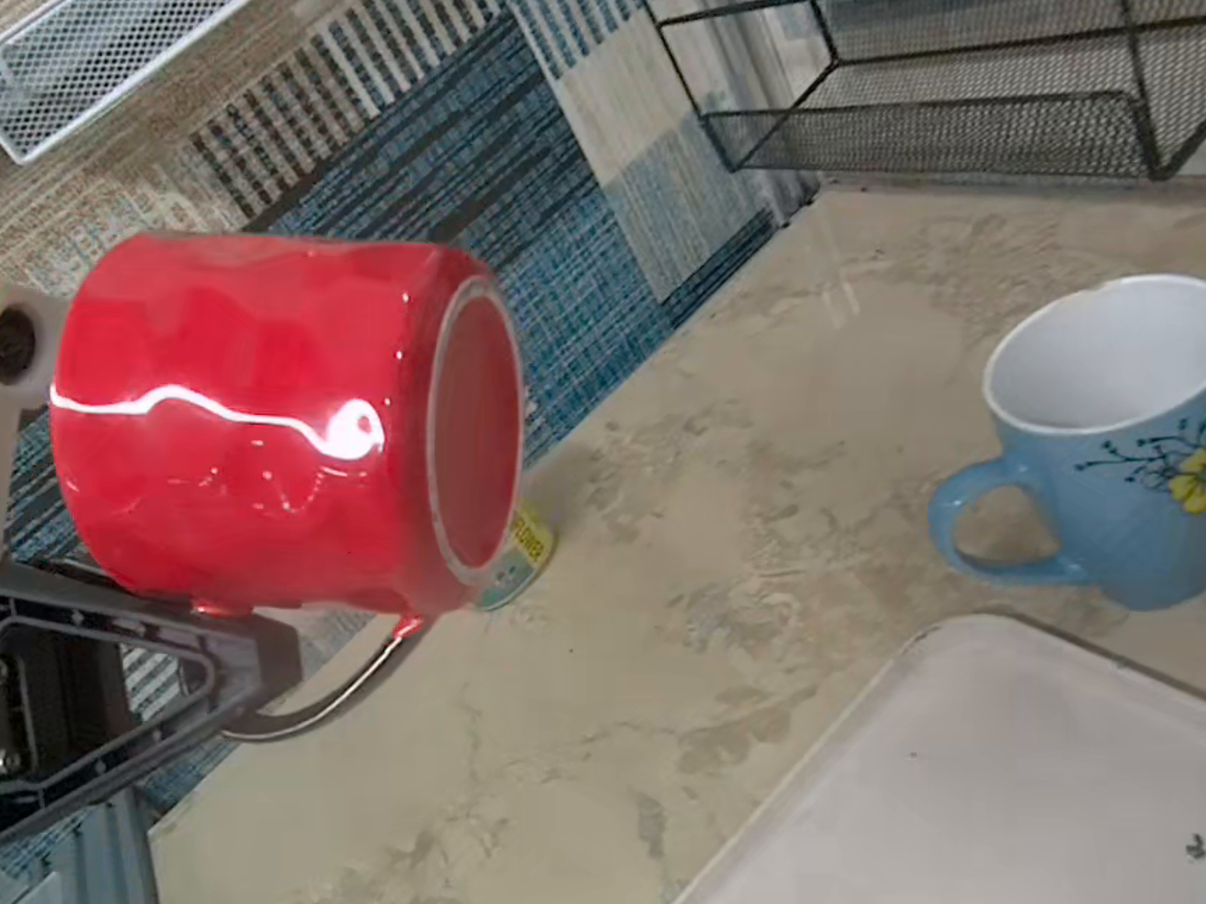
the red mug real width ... 10.9 cm
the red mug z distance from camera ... 20.5 cm
